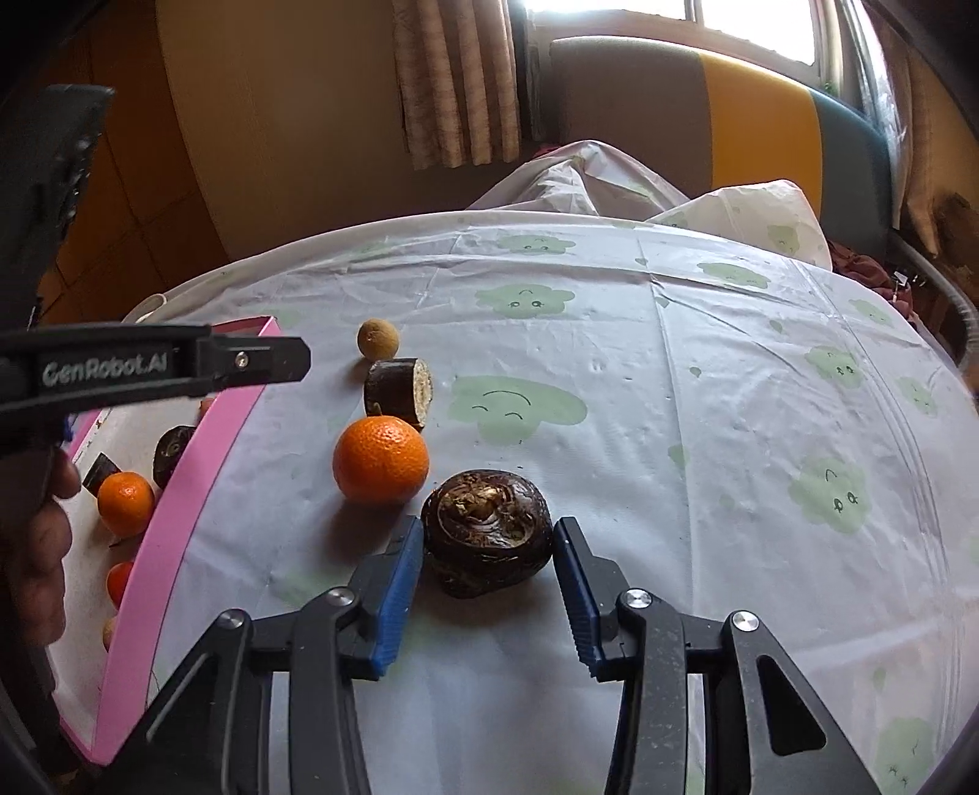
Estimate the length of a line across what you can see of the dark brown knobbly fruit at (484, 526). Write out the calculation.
True size: about 4.3 cm
Opposite edges: (468, 470), (503, 588)
Apparent size = sqrt((503 - 468)^2 + (588 - 470)^2) = 123 px
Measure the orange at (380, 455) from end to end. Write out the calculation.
True size: about 3.3 cm
Opposite edges: (380, 416), (380, 502)
Apparent size = 502 - 416 = 86 px
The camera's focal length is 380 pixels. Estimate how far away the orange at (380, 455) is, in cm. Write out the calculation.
Depth = focal length * true size / apparent size = 380 * 3.3 / 86 = 14.6 cm
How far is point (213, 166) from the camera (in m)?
0.966
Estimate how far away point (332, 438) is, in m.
0.185
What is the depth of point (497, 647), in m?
0.112
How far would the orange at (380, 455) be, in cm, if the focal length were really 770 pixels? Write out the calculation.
Depth = focal length * true size / apparent size = 770 * 3.3 / 86 = 29.5 cm
